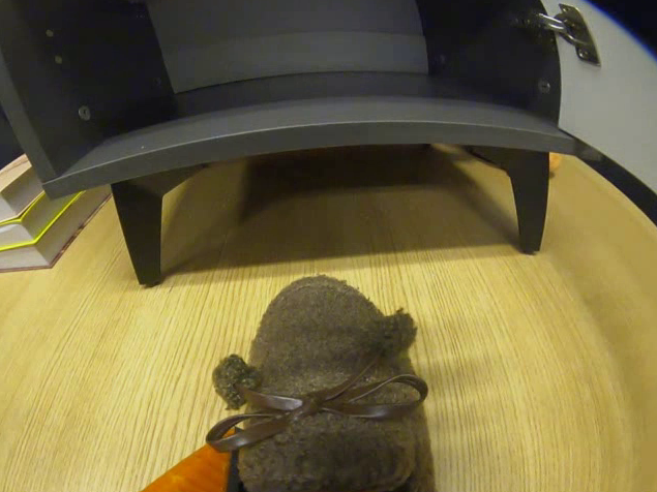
how far past the spot at pixel column 111, row 100 is the shoe cabinet located at column 296, row 58, depth-wise
=> The gap is 155 mm.
The spot at pixel column 348, row 117 is how far from the camera?
=> It's roughly 159 mm from the lens.
How far back from the lens is the wooden worktop located at column 17, row 398?
=> Looks like 134 mm.
Along the viewing direction, how far away is the spot at pixel column 236, row 95?
=> Close to 258 mm.
